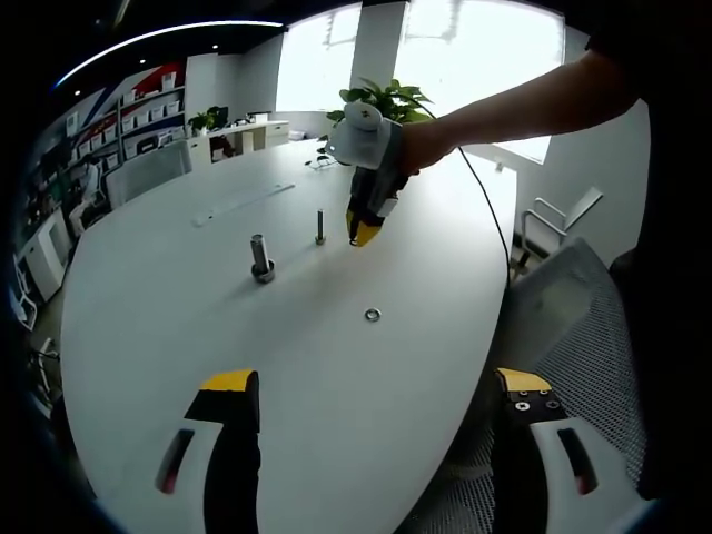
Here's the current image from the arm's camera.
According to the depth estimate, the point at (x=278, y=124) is 101.4 inches from the camera.
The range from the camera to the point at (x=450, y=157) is 51.1 inches.
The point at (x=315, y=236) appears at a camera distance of 15.7 inches.
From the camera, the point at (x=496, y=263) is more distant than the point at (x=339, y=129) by 7.1 inches.
